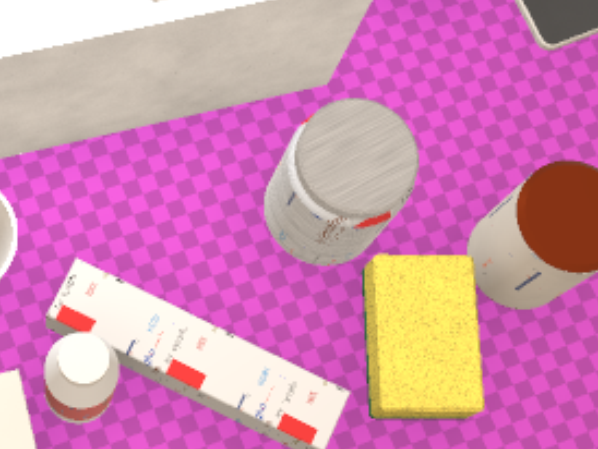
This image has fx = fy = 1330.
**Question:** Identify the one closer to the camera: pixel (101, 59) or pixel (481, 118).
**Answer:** pixel (101, 59)

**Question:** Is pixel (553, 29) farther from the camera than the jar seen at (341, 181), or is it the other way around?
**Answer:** pixel (553, 29)

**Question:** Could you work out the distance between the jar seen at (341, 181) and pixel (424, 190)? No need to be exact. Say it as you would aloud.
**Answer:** fifteen centimetres

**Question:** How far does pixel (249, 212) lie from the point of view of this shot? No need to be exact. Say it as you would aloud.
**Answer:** ninety-three centimetres

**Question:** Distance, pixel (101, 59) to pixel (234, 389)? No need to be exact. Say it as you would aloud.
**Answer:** twenty-three centimetres

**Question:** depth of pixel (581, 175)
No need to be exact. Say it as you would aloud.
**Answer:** eighty-six centimetres

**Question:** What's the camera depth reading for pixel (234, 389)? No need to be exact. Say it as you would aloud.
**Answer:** eighty-five centimetres

